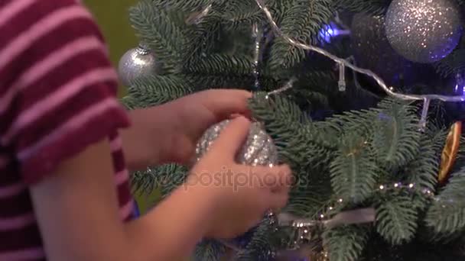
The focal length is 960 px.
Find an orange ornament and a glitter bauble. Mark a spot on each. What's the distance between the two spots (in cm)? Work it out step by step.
Orange ornament: pixel (450, 152), depth: about 84.8 cm
Glitter bauble: pixel (248, 149), depth: about 79.7 cm
Difference in the image plane: about 17.9 cm
Depth difference = 84.8 - 79.7 = 5.1 cm
Straight-line distance = sqrt(difference in the image plane^2 + depth difference^2) = sqrt(17.9^2 + 5.1^2) = 18.6 cm
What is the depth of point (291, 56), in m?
0.89
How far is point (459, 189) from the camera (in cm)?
81.8
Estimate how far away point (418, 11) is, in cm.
87.3
